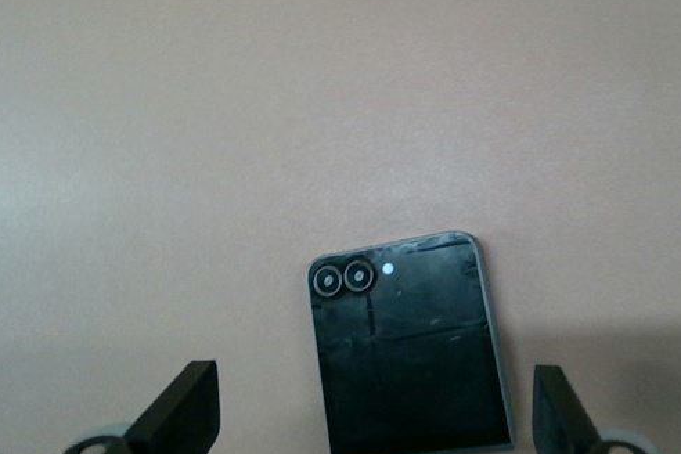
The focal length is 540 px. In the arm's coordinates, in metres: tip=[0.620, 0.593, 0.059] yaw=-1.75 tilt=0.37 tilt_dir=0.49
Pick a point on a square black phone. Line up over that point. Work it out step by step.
Square black phone: at (404, 330)
Going straight down, the gripper lands at: (418, 354)
Gap right in the picture ≈ -0.005 m
Gap up in the picture ≈ 0.009 m
Picture right, in the arm's axes = (cos(yaw), sin(yaw)) = (cos(-1.75), sin(-1.75)) = (-0.178, -0.984)
Picture up, in the arm's axes = (-sin(yaw), cos(yaw)) = (0.984, -0.178)
Move = gap right × picture right + gap up × picture up = -0.005 × (-0.178, -0.984) + 0.009 × (0.984, -0.178) = (0.010, 0.003) m
Target = tip + move = (0.620, 0.593) + (0.010, 0.003) = (0.630, 0.596) m
Length of the move = √(0.010² + 0.003²) = 0.010 m
Lined up before moving (within 0.02 m)? 0.010 < 0.02, so yes
